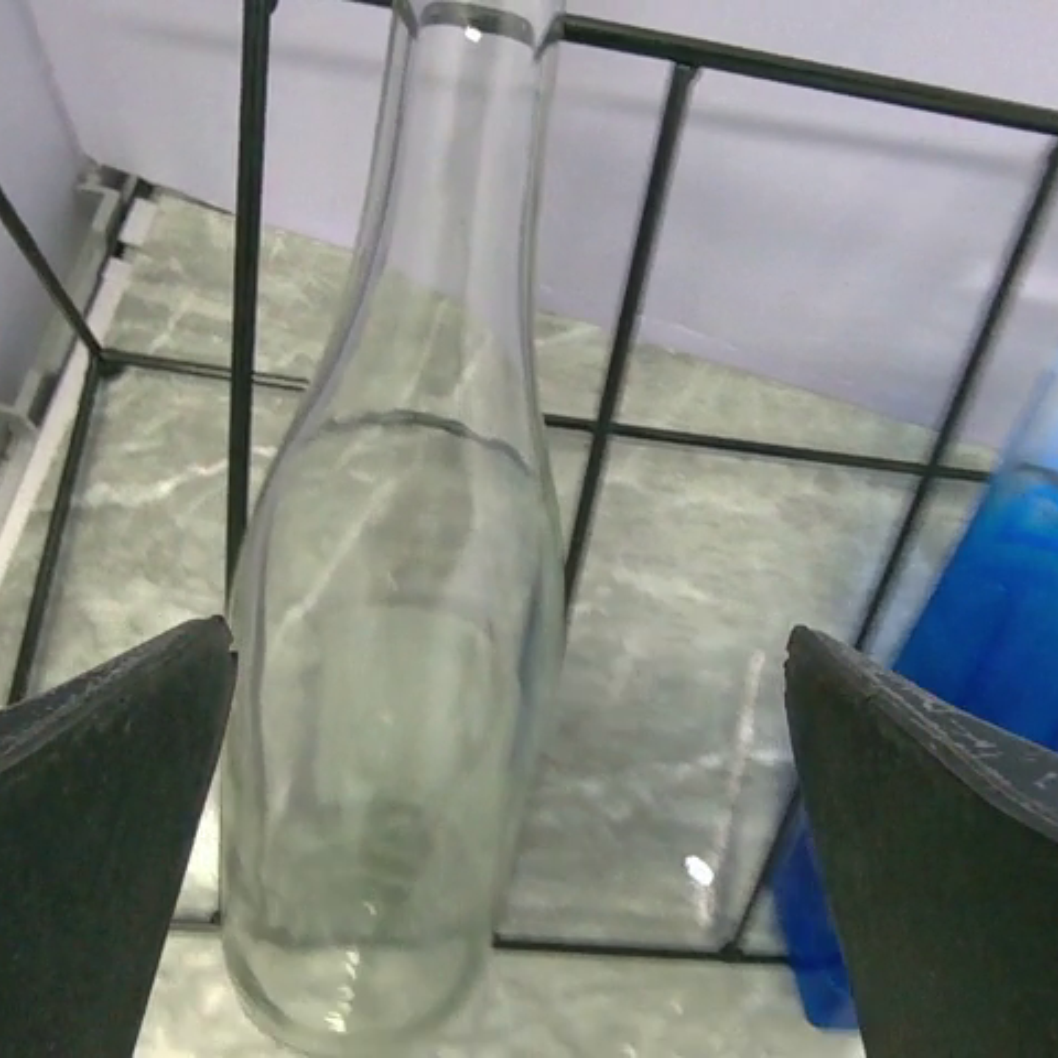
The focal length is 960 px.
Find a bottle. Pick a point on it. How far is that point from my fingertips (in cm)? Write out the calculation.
Where the fingertips would meet: pixel (507, 647), depth ≈ 14.9 cm
Bottle: pixel (395, 594), depth ≈ 23.2 cm
Forward = object depth - fingertip depth = 23.2 - 14.9 = 8.3 cm
Right of the fingertips ≈ -3.1 cm
Down from the fingertips ≈ -0.3 cm
Straight-line distance = sqrt(forward^2 + right^2 + down^2) = sqrt(8.3^2 + (-3.1)^2 + (-0.3)^2) = 8.9 cm
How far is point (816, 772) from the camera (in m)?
0.132
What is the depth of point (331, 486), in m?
0.215
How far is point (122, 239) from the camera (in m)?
0.369
